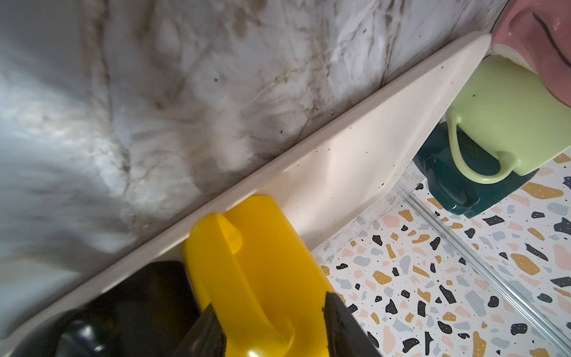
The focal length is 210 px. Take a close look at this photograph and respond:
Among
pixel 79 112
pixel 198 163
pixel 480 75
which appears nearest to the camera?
pixel 79 112

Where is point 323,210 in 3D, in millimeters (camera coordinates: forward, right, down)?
(282, 50, 41)

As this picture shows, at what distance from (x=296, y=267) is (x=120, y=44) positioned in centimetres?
10.7

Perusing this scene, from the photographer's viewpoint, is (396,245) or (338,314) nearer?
(338,314)

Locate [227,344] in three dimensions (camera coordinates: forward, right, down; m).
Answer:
(0.081, -0.023, 0.062)

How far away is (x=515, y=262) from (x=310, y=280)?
0.851 meters

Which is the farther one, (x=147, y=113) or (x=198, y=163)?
(x=198, y=163)

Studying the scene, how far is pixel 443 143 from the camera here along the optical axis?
11.32 inches

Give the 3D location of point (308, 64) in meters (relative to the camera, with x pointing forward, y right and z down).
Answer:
(0.101, 0.011, -0.050)

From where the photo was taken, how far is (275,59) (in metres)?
0.089

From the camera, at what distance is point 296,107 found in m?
0.117

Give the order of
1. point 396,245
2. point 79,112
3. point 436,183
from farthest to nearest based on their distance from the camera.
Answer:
1. point 396,245
2. point 436,183
3. point 79,112

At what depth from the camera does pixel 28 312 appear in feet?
0.339

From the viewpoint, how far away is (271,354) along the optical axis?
77 millimetres

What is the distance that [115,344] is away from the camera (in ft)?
0.338

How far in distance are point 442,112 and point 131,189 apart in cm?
27.9

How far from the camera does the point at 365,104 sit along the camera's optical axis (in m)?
0.138

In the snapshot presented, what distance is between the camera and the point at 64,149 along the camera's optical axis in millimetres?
66

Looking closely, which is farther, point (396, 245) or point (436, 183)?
point (396, 245)

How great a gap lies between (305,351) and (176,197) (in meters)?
0.093

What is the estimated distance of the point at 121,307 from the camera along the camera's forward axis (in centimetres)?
11.1

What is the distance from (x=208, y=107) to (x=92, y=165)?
0.152 ft

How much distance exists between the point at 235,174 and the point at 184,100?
0.054 m
